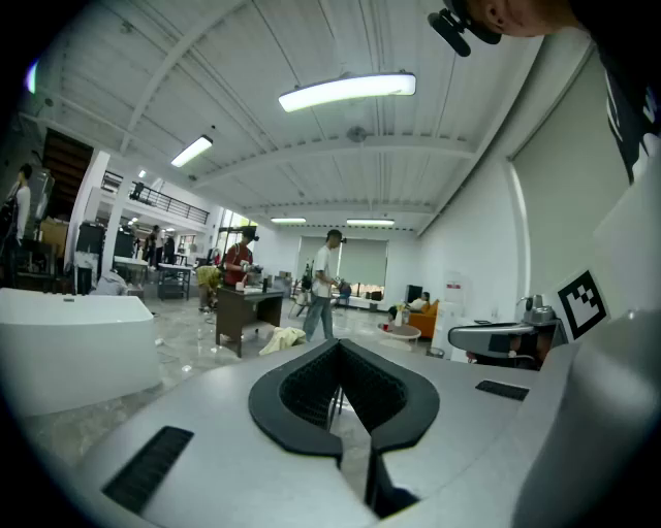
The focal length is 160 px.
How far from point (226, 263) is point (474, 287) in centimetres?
325.9

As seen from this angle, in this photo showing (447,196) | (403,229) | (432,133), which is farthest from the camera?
(403,229)

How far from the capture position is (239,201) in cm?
394.7

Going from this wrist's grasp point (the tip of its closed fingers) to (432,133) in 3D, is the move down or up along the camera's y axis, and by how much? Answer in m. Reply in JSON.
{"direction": "up", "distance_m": 1.638}

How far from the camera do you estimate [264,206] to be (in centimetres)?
426.4

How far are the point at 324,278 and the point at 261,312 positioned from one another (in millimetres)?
1234

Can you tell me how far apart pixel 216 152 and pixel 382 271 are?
5.088 m

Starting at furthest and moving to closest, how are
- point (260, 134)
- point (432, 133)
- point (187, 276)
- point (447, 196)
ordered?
point (187, 276), point (447, 196), point (260, 134), point (432, 133)

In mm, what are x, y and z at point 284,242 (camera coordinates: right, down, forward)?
(-1723, -736, 5354)

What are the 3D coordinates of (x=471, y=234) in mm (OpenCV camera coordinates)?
(2002, -422, 1812)

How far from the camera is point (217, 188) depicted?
316.5 centimetres

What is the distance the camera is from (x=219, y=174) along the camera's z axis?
2.405 metres

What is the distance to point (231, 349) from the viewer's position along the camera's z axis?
1.596 meters

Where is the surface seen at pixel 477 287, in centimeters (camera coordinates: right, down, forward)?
(183.3, 30.1, 155.7)

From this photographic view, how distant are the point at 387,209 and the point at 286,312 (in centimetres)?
338.8

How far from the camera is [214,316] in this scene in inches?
95.08

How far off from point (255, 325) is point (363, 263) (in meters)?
3.815

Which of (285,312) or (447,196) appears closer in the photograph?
(447,196)

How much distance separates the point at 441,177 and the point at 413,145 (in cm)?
110.4

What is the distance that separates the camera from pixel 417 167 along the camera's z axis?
206.0 cm

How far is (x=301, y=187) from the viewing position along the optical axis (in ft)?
10.260

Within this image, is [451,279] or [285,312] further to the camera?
[285,312]

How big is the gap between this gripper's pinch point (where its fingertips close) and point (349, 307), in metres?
5.097

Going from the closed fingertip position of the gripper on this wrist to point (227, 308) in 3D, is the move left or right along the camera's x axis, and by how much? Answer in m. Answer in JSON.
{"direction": "left", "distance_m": 1.204}

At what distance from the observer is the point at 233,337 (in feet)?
4.882

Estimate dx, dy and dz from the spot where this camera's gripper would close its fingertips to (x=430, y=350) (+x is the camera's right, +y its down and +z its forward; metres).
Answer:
(1.217, 1.046, 1.534)

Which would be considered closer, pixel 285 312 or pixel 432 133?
pixel 432 133
